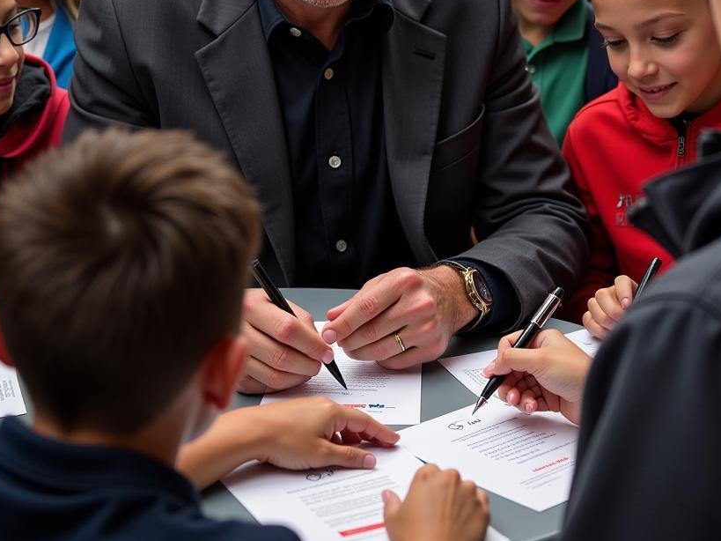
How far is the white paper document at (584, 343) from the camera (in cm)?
159.2
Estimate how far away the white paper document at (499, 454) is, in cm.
128.5
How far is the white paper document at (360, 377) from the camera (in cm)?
144.5
